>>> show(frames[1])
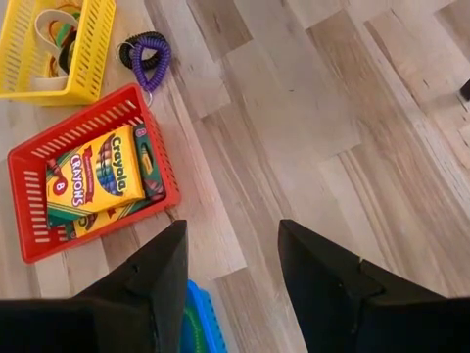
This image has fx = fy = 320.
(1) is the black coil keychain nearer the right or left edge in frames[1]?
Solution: Left
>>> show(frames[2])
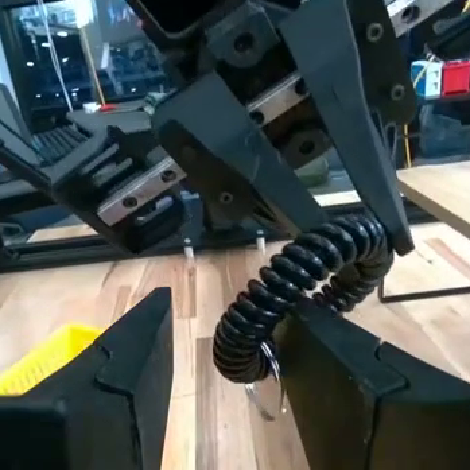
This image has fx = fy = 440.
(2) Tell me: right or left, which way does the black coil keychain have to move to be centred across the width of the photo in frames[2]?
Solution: Left
